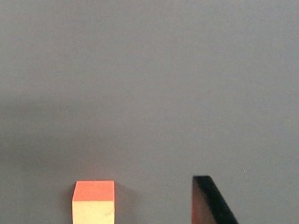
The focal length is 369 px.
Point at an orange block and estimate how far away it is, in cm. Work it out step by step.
Pixel: (94, 211)
Opposite edges: (71, 210), (115, 210)
Span in the image = 115 - 71 = 44 px
Real span: about 6.4 cm
Depth = focal length * real span / span in the image = 369 * 6.4 / 44 = 53.7 cm
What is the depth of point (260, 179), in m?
0.58
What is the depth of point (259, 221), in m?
0.59
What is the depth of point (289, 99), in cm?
55.3
